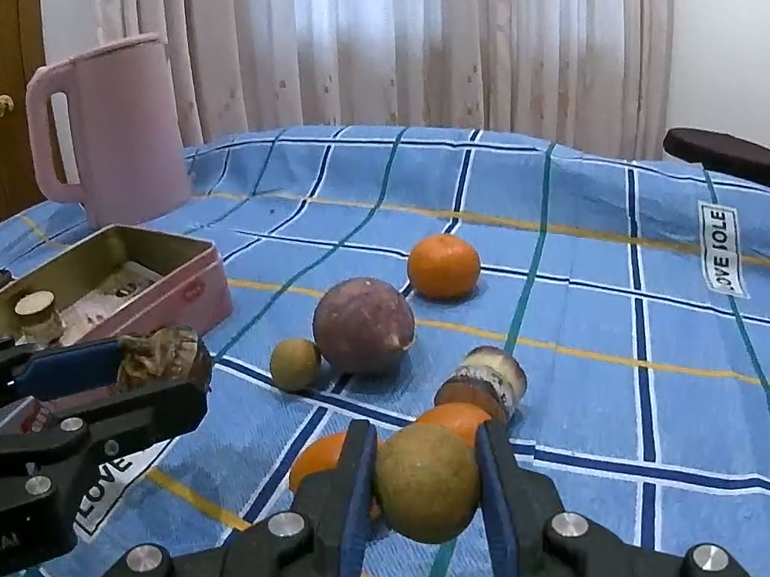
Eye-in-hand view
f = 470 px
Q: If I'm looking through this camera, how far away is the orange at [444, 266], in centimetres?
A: Somewhere near 29.5 cm.
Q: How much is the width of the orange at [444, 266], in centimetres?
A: Close to 4.7 cm.
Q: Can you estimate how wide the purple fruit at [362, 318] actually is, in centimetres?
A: Looks like 4.9 cm.
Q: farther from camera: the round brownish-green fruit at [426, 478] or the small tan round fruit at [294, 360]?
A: My answer is the small tan round fruit.
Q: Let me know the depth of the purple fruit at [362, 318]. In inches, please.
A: Its depth is about 8.6 in.
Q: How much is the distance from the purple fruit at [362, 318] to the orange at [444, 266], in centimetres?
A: Around 9.2 cm.
